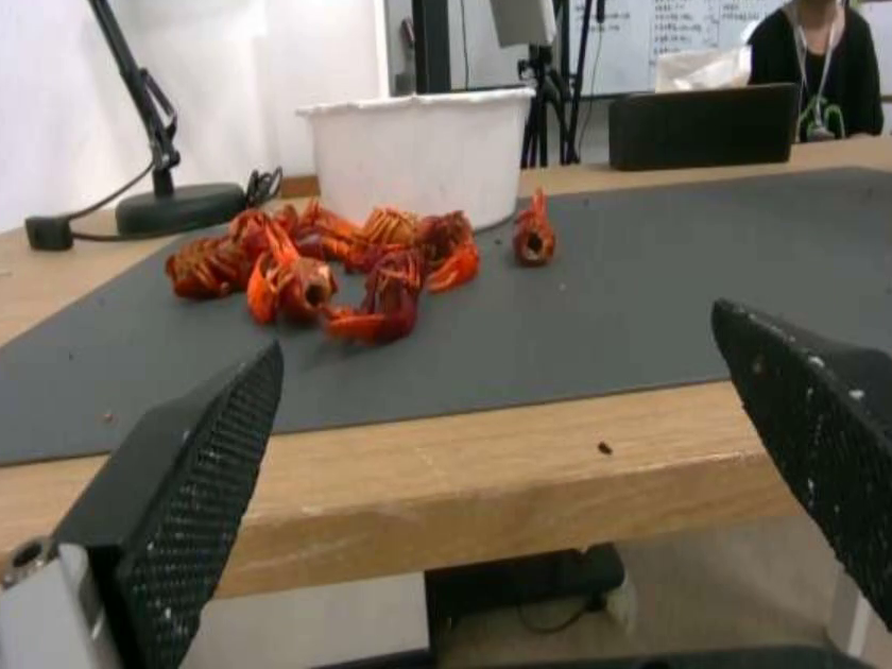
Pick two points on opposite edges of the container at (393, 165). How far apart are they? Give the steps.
True size: about 18.1 cm
Endpoints: (316, 171), (520, 157)
Apparent size = sqrt((520 - 316)^2 + (171 - 157)^2) = 204 px
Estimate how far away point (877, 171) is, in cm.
57.8
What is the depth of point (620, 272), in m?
0.342
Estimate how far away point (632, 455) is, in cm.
18.0
